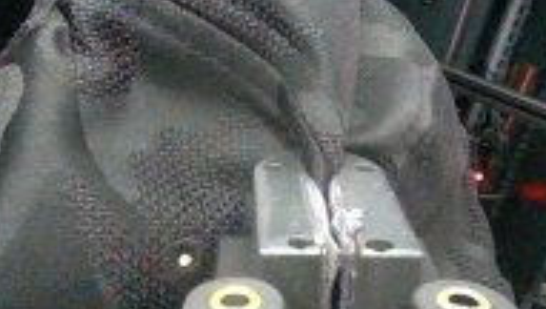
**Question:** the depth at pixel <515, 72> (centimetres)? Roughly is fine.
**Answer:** 201 centimetres

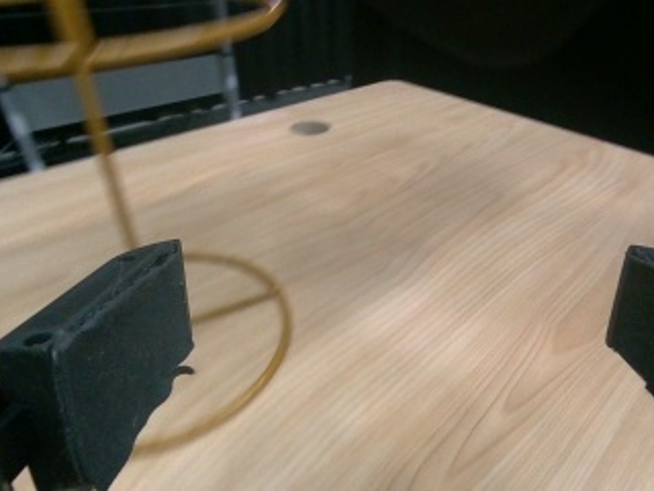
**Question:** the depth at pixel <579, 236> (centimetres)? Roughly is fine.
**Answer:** 36 centimetres

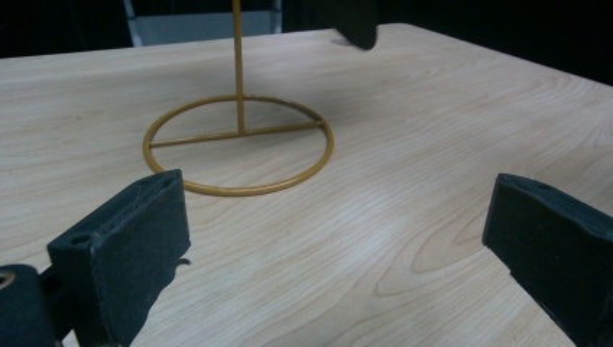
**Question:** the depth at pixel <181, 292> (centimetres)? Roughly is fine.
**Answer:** 16 centimetres

